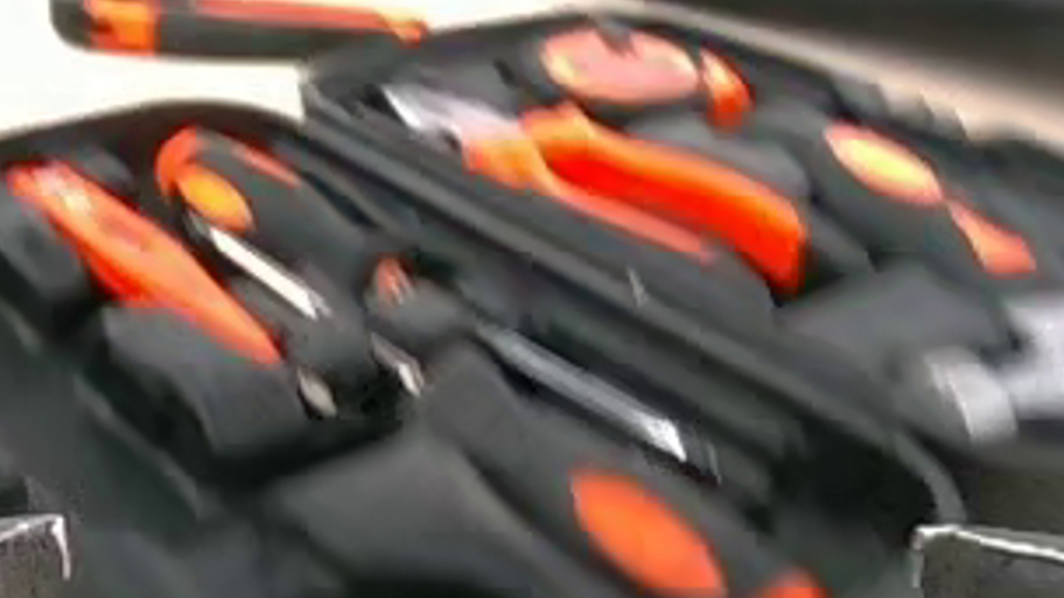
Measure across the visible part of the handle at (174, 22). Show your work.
Actual size ≈ 11.2 cm
Edges: (49, 12), (363, 38)
Apparent size = √((363 - 49)² + (38 - 12)²) = 315 px
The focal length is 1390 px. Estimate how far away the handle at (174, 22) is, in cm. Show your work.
Distance = focal length × actual size / apparent size = 1390 × 11.2 / 315 = 49.4 cm
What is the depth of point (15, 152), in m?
0.344
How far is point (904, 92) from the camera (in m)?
0.482
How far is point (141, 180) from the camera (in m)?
0.353
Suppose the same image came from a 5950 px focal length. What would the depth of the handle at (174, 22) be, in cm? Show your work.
Distance = focal length × actual size / apparent size = 5950 × 11.2 / 315 = 211.6 cm
